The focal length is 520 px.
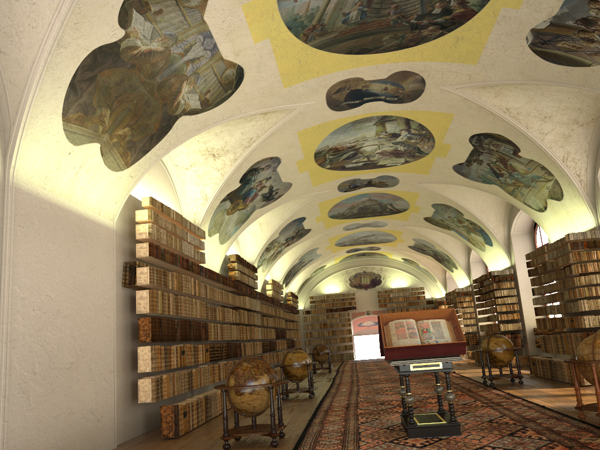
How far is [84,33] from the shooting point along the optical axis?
23.4ft

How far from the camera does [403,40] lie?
34.8ft

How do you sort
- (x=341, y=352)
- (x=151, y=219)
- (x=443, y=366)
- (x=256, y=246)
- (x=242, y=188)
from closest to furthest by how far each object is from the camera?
(x=443, y=366), (x=151, y=219), (x=242, y=188), (x=256, y=246), (x=341, y=352)

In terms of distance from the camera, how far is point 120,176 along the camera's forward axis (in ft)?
32.5

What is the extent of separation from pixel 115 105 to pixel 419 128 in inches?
360

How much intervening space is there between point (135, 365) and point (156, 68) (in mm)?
5930

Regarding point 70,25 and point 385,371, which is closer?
point 70,25

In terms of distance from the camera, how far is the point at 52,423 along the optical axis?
24.7 feet

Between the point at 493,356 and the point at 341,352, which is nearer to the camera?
the point at 493,356

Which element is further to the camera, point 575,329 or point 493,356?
point 575,329

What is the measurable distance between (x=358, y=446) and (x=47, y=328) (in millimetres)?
4922

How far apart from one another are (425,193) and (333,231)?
777 centimetres

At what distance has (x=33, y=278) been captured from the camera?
740 cm

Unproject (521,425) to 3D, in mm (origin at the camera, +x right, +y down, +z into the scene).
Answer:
(3556, 3059, 8351)

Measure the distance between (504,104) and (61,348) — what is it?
11.1 m

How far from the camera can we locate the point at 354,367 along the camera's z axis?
2767 centimetres

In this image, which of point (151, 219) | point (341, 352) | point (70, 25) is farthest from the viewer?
point (341, 352)

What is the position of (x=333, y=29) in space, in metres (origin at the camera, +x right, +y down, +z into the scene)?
(0.64, -3.96, 10.00)

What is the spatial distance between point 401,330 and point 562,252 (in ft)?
26.5

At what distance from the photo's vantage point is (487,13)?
9.54 meters

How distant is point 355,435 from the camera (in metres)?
8.69

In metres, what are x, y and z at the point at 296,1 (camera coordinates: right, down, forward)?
(-0.07, -4.02, 8.93)

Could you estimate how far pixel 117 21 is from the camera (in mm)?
7406
